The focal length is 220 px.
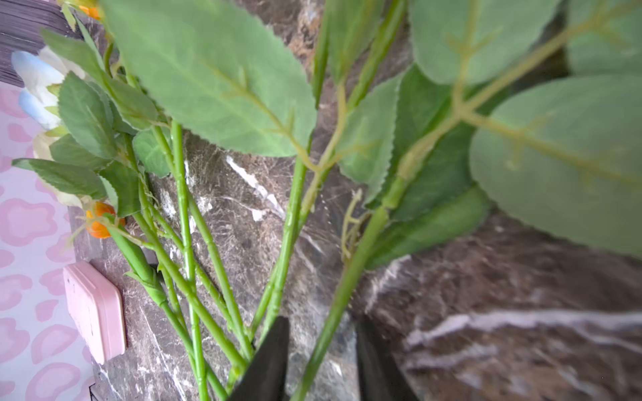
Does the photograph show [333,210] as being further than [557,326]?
Yes

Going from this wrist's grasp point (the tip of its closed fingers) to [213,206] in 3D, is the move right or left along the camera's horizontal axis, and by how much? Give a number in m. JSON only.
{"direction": "left", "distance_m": 0.075}

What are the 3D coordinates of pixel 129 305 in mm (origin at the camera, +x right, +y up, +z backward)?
(-242, -126, -287)

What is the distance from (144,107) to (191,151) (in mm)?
41

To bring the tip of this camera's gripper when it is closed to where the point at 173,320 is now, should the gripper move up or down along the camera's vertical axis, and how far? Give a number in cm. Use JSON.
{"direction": "down", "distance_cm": 4.6}

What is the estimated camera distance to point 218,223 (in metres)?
0.158

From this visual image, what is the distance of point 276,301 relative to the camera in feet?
0.382

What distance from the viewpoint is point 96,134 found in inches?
6.38

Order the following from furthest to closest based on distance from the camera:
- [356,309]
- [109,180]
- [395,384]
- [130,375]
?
[130,375], [109,180], [356,309], [395,384]

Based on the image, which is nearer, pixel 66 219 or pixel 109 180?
pixel 109 180

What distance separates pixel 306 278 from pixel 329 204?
0.039 m

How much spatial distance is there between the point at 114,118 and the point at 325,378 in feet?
0.757

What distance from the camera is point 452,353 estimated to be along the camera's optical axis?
0.080 metres

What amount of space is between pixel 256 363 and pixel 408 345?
59 millimetres

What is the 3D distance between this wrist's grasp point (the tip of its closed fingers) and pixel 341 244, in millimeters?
34

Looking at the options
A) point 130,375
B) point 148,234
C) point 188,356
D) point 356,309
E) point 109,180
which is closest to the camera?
point 356,309

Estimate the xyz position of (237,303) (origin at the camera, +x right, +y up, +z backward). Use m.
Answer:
(-0.054, -0.065, -0.152)

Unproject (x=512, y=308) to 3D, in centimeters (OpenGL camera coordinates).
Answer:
(6.0, -3.1, -7.0)

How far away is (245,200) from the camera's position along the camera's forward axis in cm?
13.8

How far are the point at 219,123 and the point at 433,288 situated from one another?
3.56 inches

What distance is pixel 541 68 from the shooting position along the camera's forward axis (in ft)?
0.191

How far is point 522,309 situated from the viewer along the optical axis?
6.9 centimetres

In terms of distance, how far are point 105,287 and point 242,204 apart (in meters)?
0.308

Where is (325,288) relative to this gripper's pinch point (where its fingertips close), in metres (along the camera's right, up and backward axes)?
(0.003, 0.011, -0.014)

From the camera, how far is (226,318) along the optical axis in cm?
15.5

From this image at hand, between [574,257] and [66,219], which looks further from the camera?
[66,219]

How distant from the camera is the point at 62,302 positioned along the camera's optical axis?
482mm
